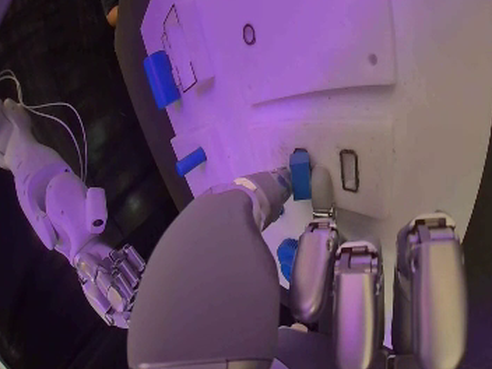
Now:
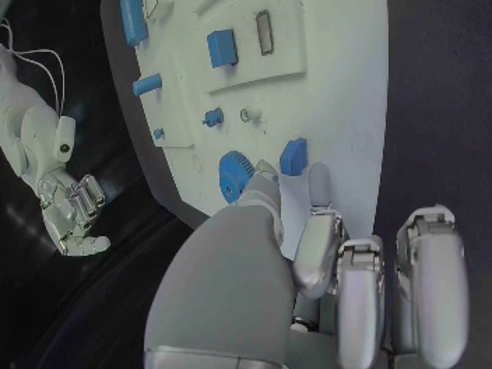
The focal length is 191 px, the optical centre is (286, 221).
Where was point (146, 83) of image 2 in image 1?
[189, 161]
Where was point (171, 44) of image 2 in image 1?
[214, 120]
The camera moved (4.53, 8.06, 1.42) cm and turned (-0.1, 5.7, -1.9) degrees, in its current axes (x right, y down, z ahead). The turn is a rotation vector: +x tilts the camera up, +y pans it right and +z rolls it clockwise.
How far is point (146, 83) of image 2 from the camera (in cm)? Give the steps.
In image 1: (189, 161)
Lens distortion: too large to triangulate
Estimated depth ≈ 18.1 cm
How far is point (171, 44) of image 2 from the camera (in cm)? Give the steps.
In image 1: (214, 120)
Lens distortion: too large to triangulate
Estimated depth ≈ 16.9 cm
